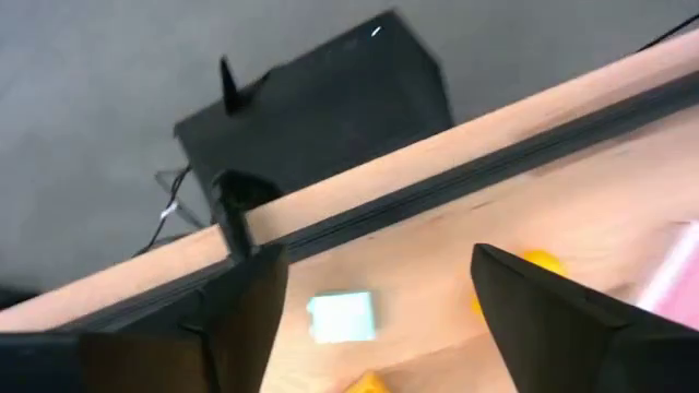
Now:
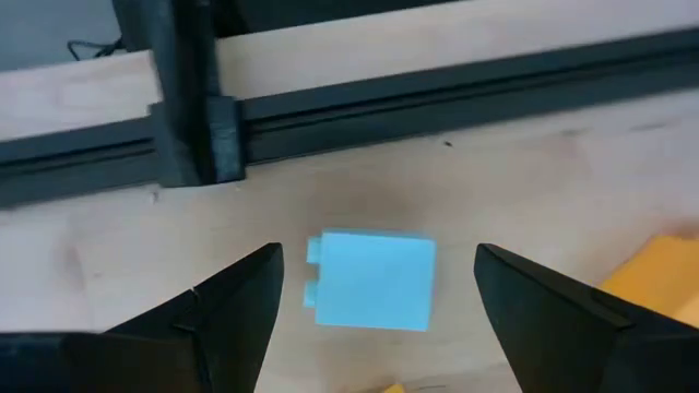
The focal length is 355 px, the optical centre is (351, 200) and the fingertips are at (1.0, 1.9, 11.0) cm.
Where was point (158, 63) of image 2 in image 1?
[224, 231]
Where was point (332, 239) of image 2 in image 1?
[317, 300]
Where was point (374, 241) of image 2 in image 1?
[336, 299]
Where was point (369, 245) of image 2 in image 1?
[334, 301]
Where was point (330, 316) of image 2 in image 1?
[322, 338]
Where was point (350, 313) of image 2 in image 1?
[329, 335]
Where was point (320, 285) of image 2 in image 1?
[315, 324]
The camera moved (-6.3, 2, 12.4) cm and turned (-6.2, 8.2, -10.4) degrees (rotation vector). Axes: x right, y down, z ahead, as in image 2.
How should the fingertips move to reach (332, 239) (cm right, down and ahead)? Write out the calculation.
Same point in image 1: (317, 300)
Lens distortion: small
With the camera's turn undone = (317, 300) rotated by (6.2, -8.2, 10.4) degrees = (252, 250)
Parallax in x = 252 − 332 = -80 px
Pixels from centre = 252 − 351 = -99 px
Depth = (focal length × move right − pixels from centre × move ahead) ÷ parallax = (355 × (-6.3) − (-99) × 12.4) ÷ (-80) = (-2236.5 − (-1227.6)) ÷ (-80) = -1008.9 ÷ (-80) = 12.6 cm
Right of the camera = (x − centre x) × depth ÷ focal length = (332 − 351) × 12.6 ÷ 355 = -0.7 cm
Down from the camera = (y − centre y) × depth ÷ focal length = (239 − 200) × 12.6 ÷ 355 = 1.4 cm
From the fingertips = (right, down, depth) − fingertips = (-0.7, 1.4, 12.6) − (1.0, 1.9, 11.0) = (-1.7, -0.5, 1.6) cm
Between the fingers? no
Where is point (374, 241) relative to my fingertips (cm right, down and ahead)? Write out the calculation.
Same point in image 1: (336, 299)
Lens distortion: small
With the camera's turn undone = (336, 299) rotated by (6.2, -8.2, 10.4) degrees = (271, 251)
Parallax in x = 271 − 374 = -103 px
Pixels from centre = 271 − 351 = -80 px
Depth = (focal length × move right − pixels from centre × move ahead) ÷ parallax = (355 × (-6.3) − (-80) × 12.4) ÷ (-103) = (-2236.5 − (-992)) ÷ (-103) = -1244.5 ÷ (-103) = 12.1 cm
Right of the camera = (x − centre x) × depth ÷ focal length = (374 − 351) × 12.1 ÷ 355 = 0.8 cm
Down from the camera = (y − centre y) × depth ÷ focal length = (241 − 200) × 12.1 ÷ 355 = 1.4 cm
From the fingertips = (right, down, depth) − fingertips = (0.8, 1.4, 12.1) − (1.0, 1.9, 11.0) = (-0.2, -0.5, 1.1) cm
Between the fingers? maybe
